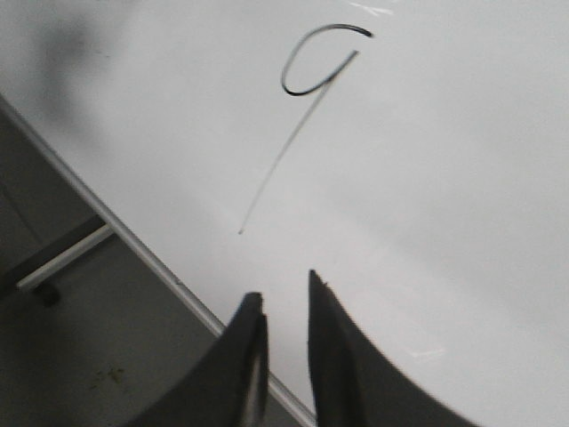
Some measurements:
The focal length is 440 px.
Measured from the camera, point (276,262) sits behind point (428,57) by 9.9 centimetres.
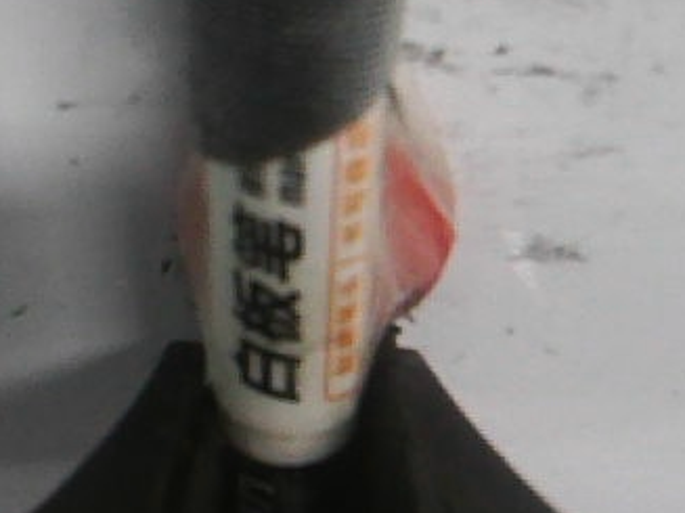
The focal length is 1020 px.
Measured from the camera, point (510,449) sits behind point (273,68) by 5.9 centimetres.
